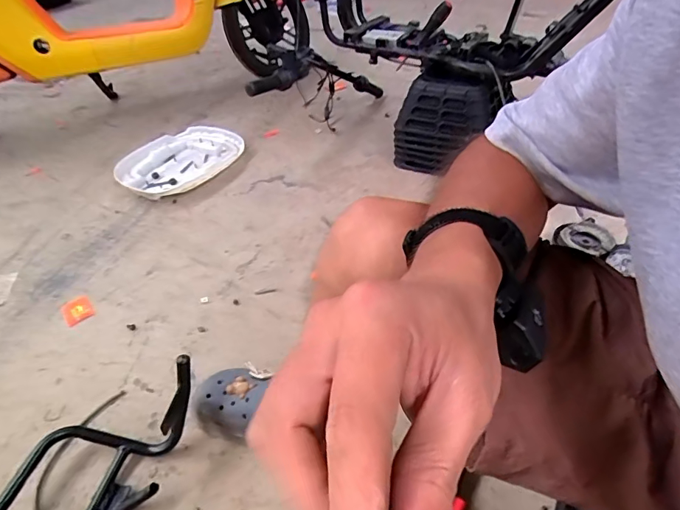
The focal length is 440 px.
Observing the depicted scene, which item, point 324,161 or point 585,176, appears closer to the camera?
point 585,176

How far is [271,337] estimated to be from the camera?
83.7 cm

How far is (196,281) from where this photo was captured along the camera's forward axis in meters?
0.954

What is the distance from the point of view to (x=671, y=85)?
22.7cm

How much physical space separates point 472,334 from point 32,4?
164.3 cm

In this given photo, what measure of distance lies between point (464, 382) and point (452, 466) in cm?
2.9

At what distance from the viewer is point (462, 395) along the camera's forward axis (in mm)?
152

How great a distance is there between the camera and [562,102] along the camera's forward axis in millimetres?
296

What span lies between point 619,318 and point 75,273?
3.410 ft

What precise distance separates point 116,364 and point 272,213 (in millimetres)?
502

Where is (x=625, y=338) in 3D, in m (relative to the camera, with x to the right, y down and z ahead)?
(0.212, 0.062, 0.329)

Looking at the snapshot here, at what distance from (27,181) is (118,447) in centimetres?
100.1

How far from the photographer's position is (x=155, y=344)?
2.734 ft

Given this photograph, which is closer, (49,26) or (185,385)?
(185,385)

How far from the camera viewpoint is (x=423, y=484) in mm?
131

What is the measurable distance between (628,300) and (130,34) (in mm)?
1614

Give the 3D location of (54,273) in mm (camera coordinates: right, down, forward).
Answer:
(-644, 42, 997)

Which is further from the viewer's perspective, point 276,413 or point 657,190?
point 657,190

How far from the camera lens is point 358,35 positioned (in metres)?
1.140

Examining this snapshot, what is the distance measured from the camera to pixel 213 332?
0.849 metres

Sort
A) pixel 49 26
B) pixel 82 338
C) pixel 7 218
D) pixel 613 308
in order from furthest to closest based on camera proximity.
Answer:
pixel 49 26, pixel 7 218, pixel 82 338, pixel 613 308

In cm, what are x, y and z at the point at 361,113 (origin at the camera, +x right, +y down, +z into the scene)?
(7.4, -48.0, 149.6)

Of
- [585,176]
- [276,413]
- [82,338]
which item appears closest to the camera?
[276,413]
